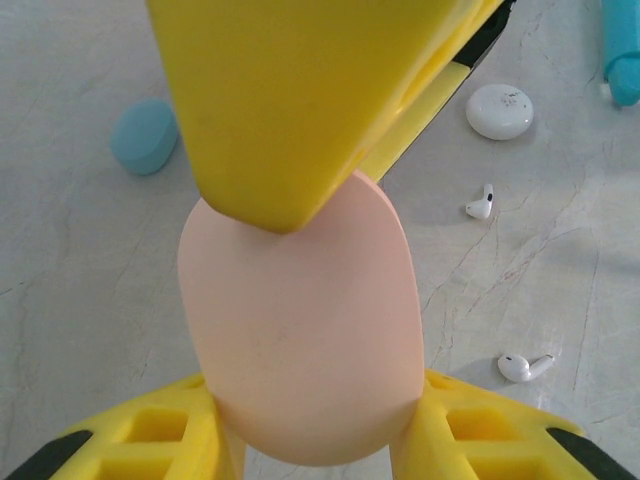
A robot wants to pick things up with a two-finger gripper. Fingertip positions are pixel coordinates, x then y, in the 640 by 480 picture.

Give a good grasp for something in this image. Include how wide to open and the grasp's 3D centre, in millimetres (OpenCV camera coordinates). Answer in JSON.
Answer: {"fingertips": [[453, 192], [504, 208]], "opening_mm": 37, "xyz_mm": [118, -29, 282]}

